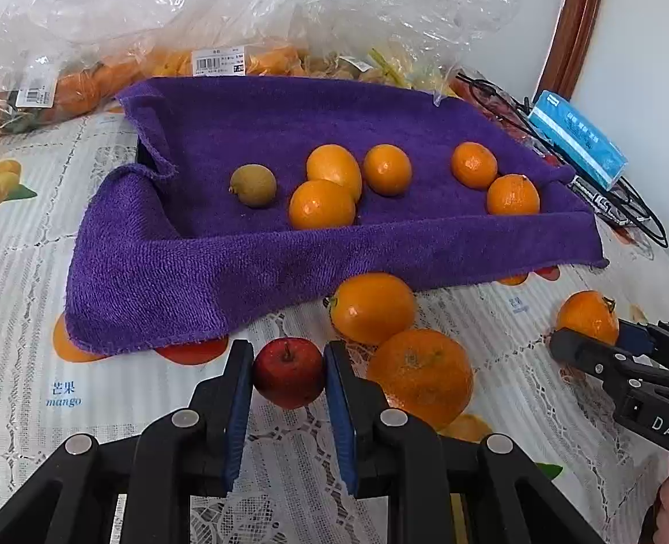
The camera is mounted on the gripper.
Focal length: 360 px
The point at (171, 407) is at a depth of 4.6 inches.
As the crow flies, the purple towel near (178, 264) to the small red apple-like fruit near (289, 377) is 2.3 inches.
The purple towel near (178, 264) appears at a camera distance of 4.7 inches.
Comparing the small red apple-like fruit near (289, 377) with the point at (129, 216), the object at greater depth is the point at (129, 216).
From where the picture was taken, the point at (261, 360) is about 4.2 inches away.
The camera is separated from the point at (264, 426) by 4.8 inches.
